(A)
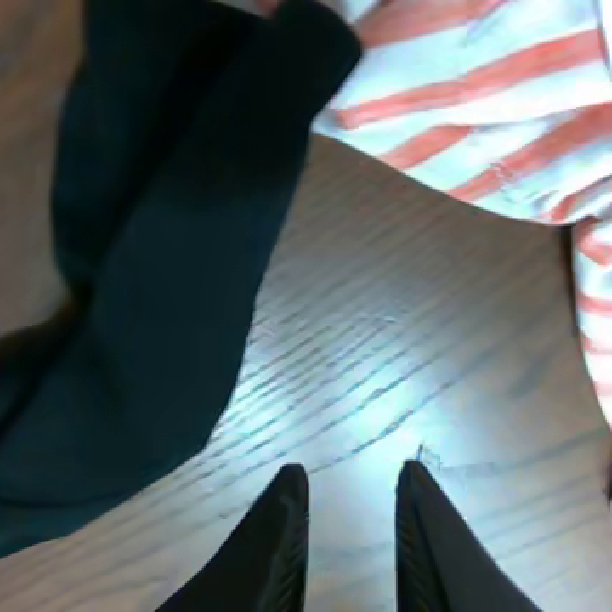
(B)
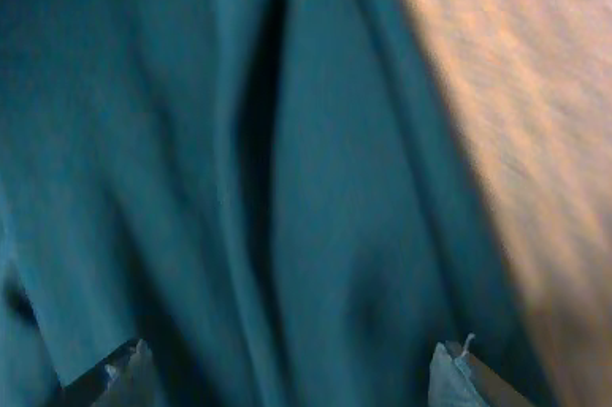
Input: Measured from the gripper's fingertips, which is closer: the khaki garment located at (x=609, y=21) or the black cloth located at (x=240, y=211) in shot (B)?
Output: black cloth
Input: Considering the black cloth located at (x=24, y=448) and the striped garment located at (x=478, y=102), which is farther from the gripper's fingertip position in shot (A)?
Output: black cloth
